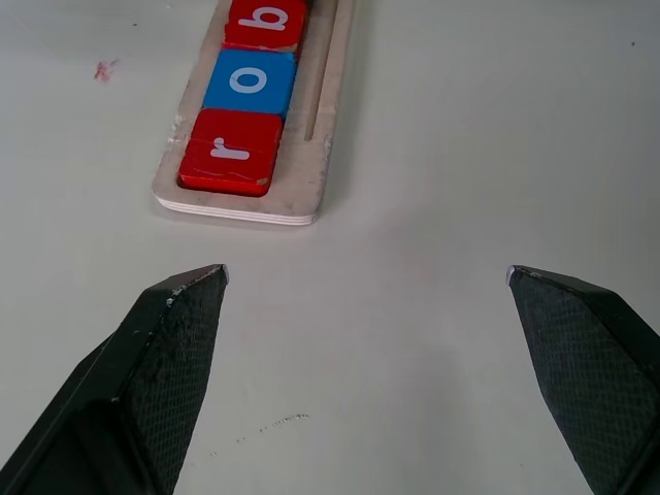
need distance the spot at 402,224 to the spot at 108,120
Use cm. Roughly 11.8 cm
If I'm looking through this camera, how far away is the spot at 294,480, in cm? Roughly 10.8 cm
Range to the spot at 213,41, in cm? Roughly 16.4 cm
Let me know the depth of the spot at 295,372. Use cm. Roughly 12.0 cm
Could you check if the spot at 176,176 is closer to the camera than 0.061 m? No
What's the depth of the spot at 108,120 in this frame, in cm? Roughly 15.5 cm
